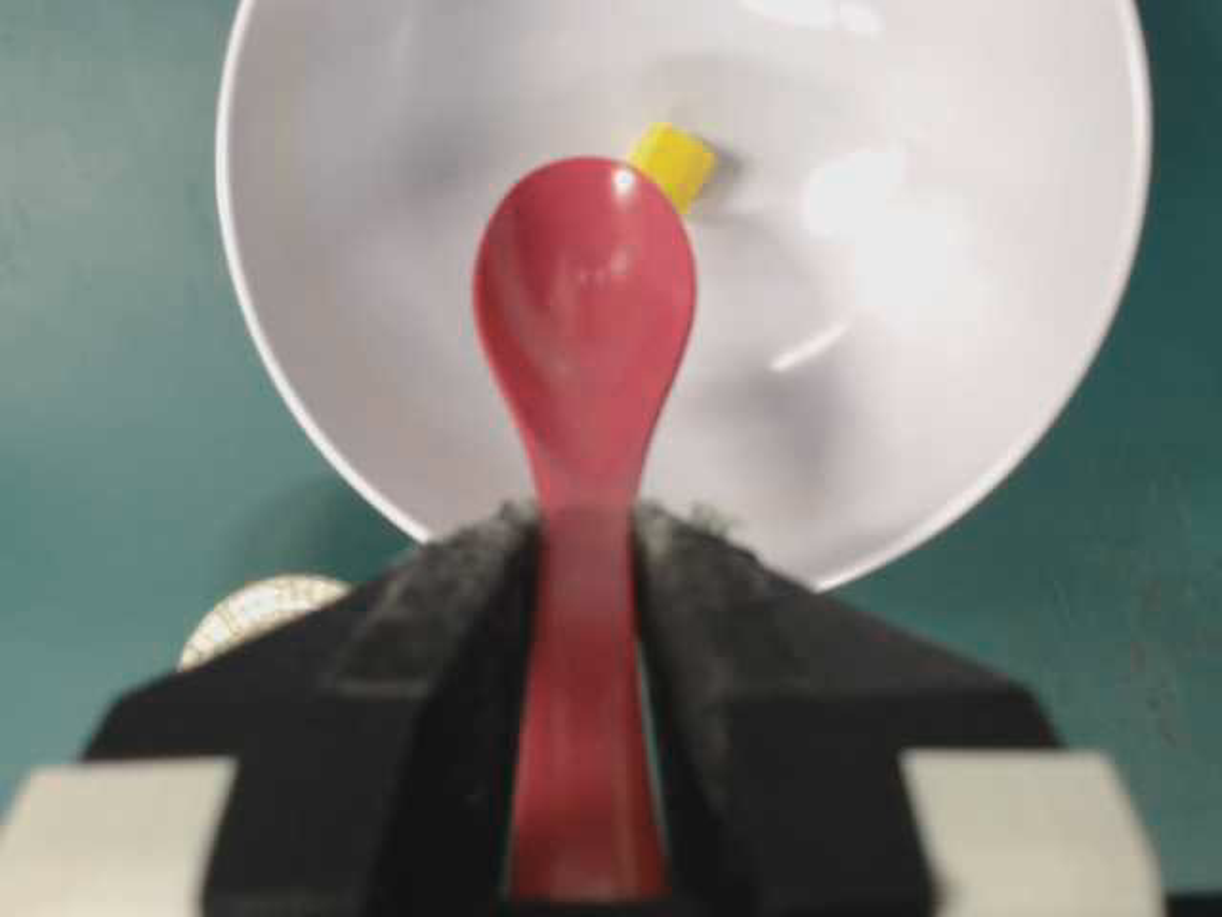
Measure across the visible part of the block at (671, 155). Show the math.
Actual span: about 1.5 cm
Opposite edges: (647, 131), (703, 188)
Span in the image = sqrt((703 - 647)^2 + (188 - 131)^2) = 80 px
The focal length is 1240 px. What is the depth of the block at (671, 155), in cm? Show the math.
Distance from the camera = focal length * actual span / span in the image = 1240 * 1.5 / 80 = 23.2 cm
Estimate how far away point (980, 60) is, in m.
0.220
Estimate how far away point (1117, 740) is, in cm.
26.0
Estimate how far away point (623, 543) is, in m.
0.162
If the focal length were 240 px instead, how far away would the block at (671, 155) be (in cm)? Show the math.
Distance from the camera = focal length * actual span / span in the image = 240 * 1.5 / 80 = 4.5 cm
